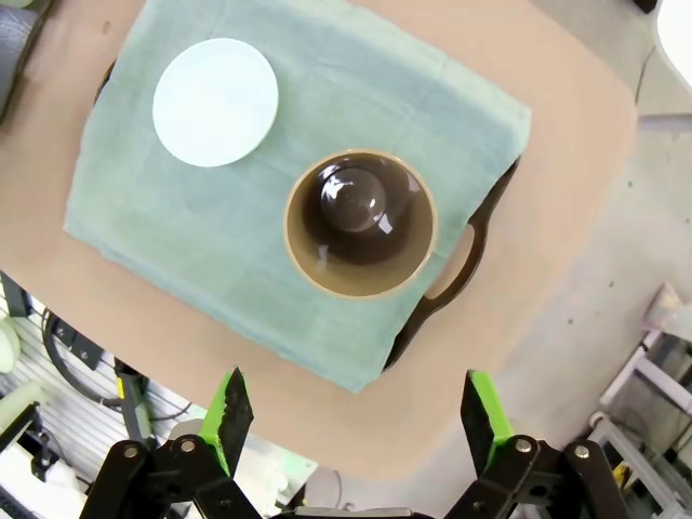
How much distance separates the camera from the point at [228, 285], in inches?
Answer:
15 in
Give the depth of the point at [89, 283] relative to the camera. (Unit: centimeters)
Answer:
40 cm
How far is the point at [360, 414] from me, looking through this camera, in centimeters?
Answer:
45 cm
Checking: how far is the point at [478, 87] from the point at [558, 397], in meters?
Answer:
1.57 m
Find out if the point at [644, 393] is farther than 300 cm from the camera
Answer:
no
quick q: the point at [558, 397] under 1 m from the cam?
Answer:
no
